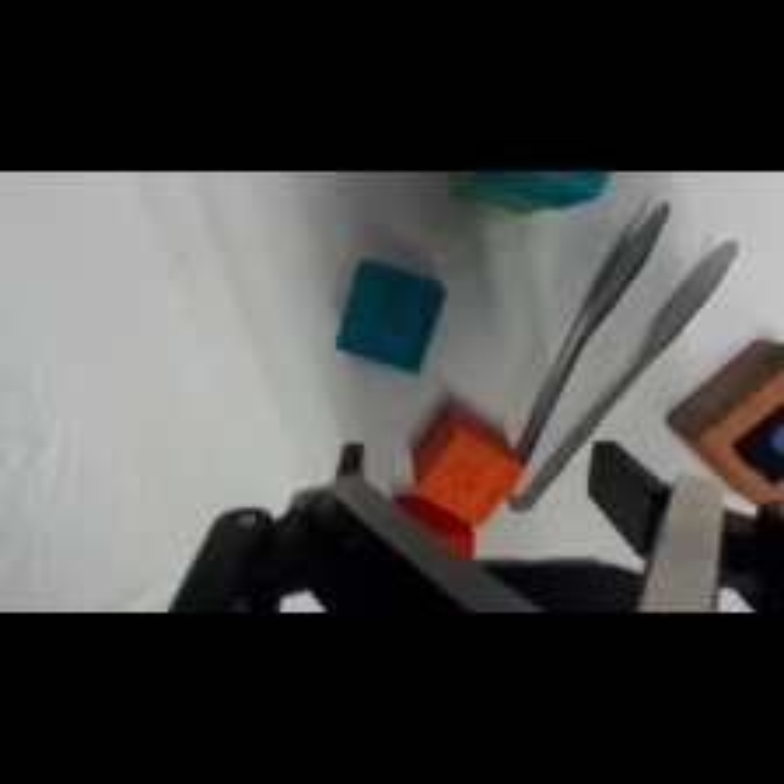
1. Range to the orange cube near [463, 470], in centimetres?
28.8 cm
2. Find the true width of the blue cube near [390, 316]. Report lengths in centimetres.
5.3 cm
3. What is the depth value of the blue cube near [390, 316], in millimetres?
258 mm
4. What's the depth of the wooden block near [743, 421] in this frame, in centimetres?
28.2 cm
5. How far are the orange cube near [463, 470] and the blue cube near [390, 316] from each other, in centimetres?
11.5 cm
